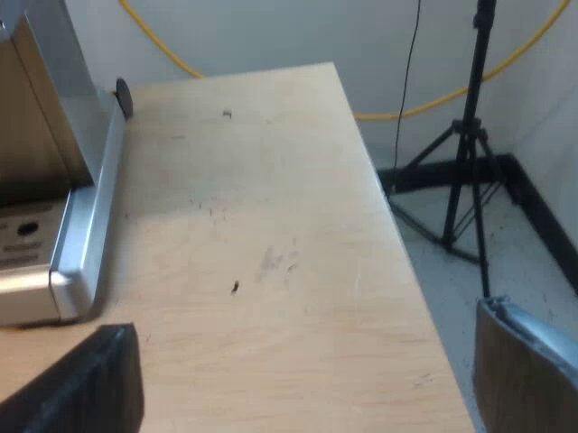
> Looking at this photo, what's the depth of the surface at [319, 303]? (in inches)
19.0 in from the camera.
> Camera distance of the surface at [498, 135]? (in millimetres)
It's 1560 mm away.
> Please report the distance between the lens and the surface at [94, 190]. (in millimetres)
Its depth is about 531 mm.
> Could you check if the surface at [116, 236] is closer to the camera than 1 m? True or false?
True
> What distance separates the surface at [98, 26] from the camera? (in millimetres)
Maybe 1115 mm.
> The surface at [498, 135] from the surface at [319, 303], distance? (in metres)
Straight line: 1.252 m.
